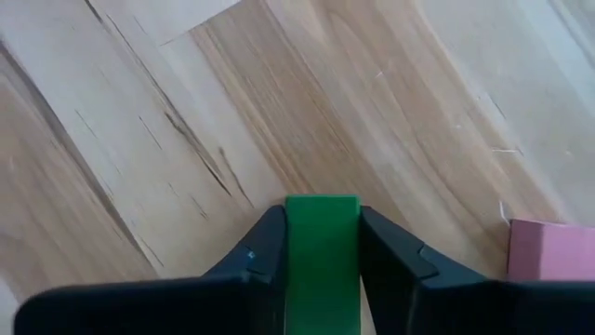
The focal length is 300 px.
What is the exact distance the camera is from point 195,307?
3.6cm

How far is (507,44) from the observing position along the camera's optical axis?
121 millimetres

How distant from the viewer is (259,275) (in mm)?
61

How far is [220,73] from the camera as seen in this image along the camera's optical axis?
11.3 cm

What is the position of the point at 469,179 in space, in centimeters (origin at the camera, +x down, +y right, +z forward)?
(0.4, 6.5, 11.9)

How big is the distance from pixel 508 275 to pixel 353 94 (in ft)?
0.303

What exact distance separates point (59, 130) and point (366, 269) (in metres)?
0.116

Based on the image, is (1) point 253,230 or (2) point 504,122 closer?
(1) point 253,230

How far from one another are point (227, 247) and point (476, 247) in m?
0.096

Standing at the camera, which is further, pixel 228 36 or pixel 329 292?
pixel 228 36

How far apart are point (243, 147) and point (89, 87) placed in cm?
6.0

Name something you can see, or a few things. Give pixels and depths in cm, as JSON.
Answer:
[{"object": "desk", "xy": [186, 111], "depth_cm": 11.1}, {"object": "green block", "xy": [320, 247], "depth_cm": 9.4}, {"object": "pink block", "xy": [553, 250], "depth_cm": 10.5}]

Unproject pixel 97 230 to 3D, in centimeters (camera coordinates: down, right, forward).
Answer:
(2.2, -7.4, 10.8)

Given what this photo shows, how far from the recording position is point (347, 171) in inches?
4.53

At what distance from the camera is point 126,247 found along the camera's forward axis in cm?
10.8

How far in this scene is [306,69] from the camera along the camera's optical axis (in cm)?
11.5

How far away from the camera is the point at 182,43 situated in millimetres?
112

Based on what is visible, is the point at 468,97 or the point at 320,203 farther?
the point at 468,97
